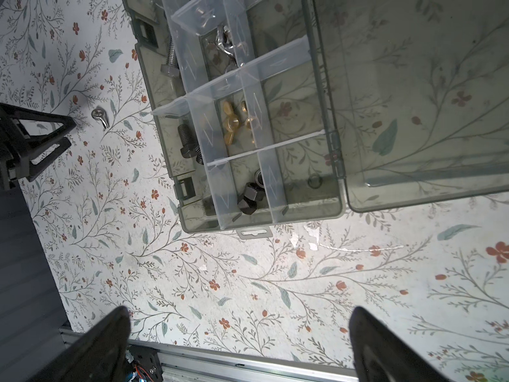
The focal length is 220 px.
**Question:** How far left or right of the fingertips is the black bolt @ column 189, row 151?
**Answer:** Left: 2.5 inches.

**Question:** Is the flipped-out lid positioned to the left or right of the gripper in this frame?
**Answer:** Right.

**Question:** need the TCP aimed at the flipped-out lid, camera frame up or down?
**Answer:** Up.

